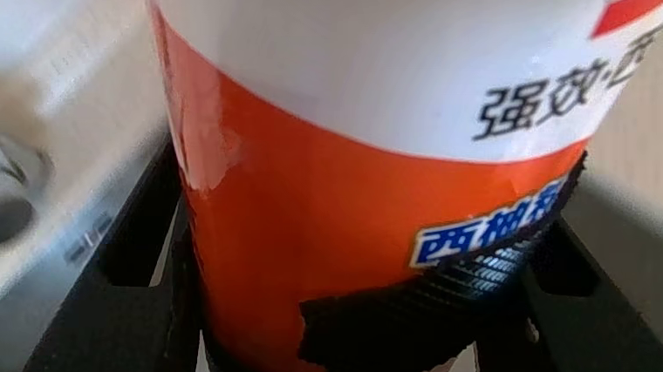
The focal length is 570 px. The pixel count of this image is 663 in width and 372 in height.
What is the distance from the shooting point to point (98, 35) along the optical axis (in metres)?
0.427

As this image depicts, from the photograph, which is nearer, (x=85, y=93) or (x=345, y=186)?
(x=345, y=186)

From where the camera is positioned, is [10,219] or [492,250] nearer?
[492,250]

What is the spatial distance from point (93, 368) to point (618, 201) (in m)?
0.309

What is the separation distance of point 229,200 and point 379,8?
3.2 centimetres

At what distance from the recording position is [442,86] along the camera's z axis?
0.054m

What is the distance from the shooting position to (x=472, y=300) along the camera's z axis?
0.274 feet

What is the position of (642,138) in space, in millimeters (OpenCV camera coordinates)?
(166, -27, 320)

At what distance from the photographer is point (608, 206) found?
1.072 feet

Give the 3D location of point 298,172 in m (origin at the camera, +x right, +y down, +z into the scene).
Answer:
(-0.004, -0.002, 0.062)

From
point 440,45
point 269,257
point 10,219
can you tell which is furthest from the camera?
point 10,219

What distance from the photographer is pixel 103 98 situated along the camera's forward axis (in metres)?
0.453

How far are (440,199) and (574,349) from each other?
3.4 cm

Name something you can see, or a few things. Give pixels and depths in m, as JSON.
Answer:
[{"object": "white-and-orange bottle", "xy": [397, 86], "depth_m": 0.053}]

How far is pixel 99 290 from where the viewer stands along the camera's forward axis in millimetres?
84

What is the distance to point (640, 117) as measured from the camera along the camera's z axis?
0.325m

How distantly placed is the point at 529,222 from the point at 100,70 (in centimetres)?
44.0

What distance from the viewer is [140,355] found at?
0.076 metres
